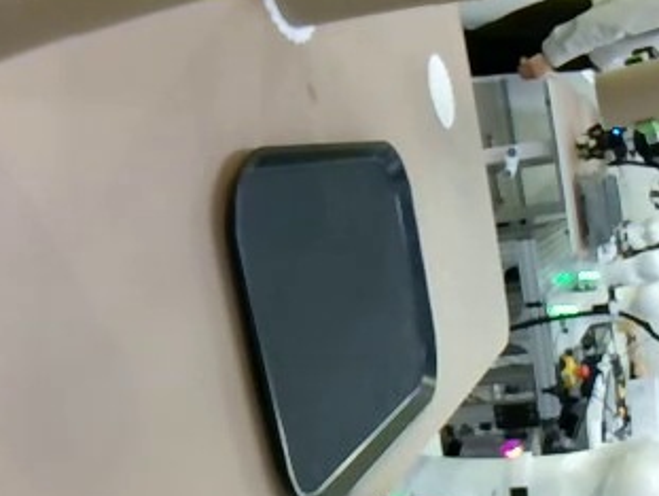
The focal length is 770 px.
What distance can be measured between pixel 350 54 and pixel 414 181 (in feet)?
0.582

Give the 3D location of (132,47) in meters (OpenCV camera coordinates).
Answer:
(-0.114, -0.116, 0.428)

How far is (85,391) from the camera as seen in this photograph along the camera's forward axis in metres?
0.360

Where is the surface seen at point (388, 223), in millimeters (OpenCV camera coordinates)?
(57, -24, 754)

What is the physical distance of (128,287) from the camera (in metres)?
0.401

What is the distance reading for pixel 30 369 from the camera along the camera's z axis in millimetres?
330

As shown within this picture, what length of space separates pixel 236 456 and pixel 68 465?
14.4 cm

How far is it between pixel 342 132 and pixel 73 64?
33.5 cm

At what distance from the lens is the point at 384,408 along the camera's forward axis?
677 mm

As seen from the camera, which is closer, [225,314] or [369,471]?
[225,314]

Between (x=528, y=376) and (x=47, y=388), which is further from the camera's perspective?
(x=528, y=376)

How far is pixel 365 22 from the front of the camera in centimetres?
77.7

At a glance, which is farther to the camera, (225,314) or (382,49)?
(382,49)

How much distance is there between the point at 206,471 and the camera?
1.429 ft

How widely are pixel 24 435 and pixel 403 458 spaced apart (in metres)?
0.449

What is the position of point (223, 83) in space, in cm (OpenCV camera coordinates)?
(-7.2, -11.1, 51.4)

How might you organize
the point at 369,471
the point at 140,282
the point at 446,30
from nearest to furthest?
the point at 140,282 < the point at 369,471 < the point at 446,30

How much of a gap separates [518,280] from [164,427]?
233.1cm

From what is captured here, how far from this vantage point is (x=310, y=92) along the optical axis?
637mm

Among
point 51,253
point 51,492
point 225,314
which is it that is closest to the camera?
point 51,492

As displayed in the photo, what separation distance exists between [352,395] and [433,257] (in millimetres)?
281

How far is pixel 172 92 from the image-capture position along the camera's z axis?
1.512ft

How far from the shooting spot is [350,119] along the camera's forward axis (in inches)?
27.87
